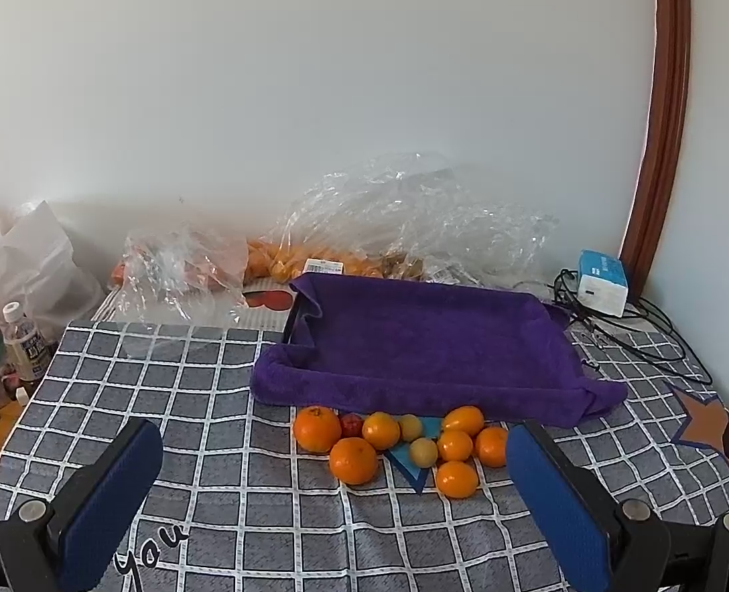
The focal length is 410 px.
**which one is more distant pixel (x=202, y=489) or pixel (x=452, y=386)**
Pixel (x=452, y=386).

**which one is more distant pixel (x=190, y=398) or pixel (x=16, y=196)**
Pixel (x=16, y=196).

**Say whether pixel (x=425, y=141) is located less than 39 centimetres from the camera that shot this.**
No.

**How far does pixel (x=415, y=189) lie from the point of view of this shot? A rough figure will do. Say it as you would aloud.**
Sixty-four centimetres.

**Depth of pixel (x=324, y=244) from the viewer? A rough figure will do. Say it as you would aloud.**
Sixty-two centimetres.

